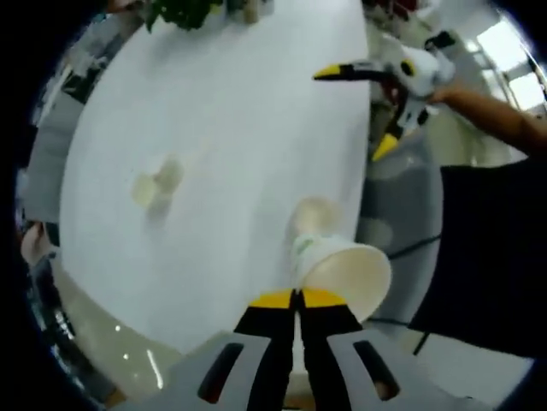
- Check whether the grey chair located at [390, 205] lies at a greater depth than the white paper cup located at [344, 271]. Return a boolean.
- True
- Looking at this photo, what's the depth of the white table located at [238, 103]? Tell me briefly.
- Approximately 0.37 m.
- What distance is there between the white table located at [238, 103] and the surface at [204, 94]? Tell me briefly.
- approx 0.10 m
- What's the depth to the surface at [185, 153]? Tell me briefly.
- Depth: 0.36 m.
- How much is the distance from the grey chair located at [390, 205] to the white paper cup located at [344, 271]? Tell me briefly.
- ~0.35 m
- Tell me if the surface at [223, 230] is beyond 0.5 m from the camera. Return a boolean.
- False
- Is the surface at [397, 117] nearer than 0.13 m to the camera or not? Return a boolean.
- False
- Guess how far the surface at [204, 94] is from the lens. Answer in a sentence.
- I'd estimate 0.36 m.
